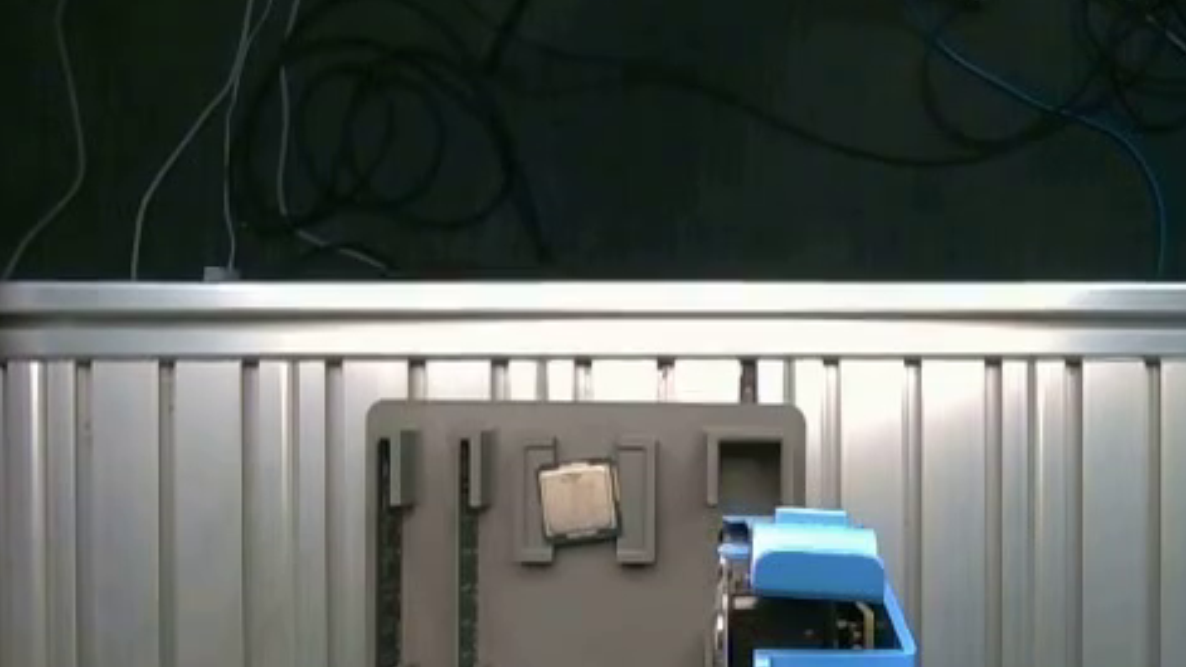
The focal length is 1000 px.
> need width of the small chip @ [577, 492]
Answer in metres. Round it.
0.03 m.
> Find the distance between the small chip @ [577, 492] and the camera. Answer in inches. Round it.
18 in.
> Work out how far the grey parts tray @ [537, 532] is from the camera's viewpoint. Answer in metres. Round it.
0.46 m.
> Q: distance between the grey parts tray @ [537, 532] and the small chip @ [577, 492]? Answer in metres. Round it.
0.03 m.
